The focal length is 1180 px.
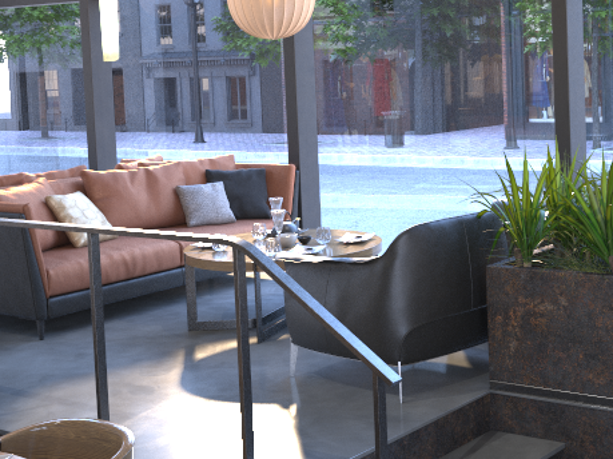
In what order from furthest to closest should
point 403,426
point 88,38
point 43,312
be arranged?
point 88,38 → point 43,312 → point 403,426

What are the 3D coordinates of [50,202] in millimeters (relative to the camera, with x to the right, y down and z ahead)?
(-1473, -167, 7076)

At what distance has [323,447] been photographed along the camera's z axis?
14.9 feet

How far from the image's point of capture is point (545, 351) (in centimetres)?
492

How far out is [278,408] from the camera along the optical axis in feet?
16.6

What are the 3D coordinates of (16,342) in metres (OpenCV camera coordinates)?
(-1.53, 0.59, 6.58)

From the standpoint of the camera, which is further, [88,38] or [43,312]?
[88,38]

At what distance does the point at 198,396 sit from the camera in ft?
17.4

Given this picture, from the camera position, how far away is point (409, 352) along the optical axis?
502cm

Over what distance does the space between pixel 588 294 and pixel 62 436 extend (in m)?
2.08

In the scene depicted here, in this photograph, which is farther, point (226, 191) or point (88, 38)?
point (88, 38)

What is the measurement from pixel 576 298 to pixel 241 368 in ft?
4.84

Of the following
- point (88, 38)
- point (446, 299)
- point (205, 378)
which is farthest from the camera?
point (88, 38)

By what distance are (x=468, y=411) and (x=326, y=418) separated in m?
0.61

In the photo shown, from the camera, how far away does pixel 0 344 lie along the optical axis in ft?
21.5

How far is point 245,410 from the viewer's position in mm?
4173

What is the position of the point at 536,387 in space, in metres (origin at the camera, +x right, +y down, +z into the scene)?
(0.97, 0.67, 4.98)

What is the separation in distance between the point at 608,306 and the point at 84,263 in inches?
125

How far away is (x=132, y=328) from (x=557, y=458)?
2.73m

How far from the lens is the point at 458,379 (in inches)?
209

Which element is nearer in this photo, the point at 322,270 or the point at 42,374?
the point at 322,270

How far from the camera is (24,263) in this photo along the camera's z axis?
6481 millimetres

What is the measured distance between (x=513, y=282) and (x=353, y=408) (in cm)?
85
